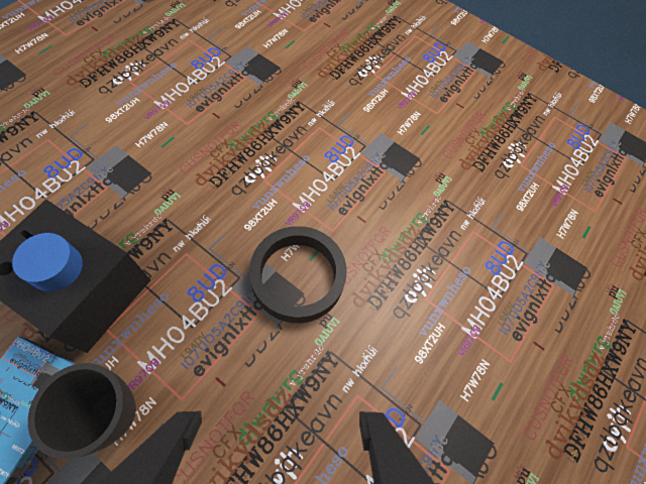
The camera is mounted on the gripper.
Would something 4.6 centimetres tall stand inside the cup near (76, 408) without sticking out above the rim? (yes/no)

yes

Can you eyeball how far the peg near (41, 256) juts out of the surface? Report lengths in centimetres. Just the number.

2.4

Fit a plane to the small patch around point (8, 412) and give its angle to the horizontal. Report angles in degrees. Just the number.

0

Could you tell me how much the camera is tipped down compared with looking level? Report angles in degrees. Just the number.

65

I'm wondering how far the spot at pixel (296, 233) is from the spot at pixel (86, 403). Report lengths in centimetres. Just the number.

24.4

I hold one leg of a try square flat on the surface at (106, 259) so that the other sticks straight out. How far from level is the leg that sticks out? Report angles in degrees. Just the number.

90

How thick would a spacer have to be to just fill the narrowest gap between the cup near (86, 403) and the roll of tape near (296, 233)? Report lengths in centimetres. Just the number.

13.2

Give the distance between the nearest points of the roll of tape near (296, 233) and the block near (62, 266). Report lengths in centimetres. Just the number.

10.1

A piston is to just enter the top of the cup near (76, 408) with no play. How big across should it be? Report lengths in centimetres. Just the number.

5.7

